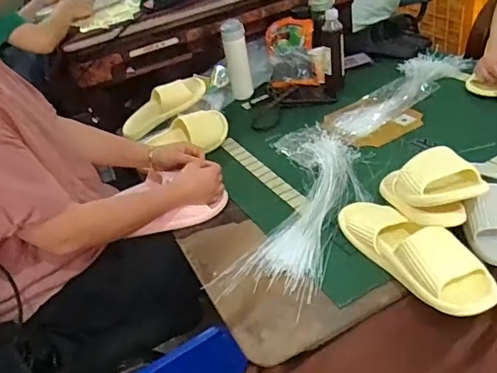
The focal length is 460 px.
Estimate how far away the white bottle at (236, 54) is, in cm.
136.1
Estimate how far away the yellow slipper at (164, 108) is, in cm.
126.3
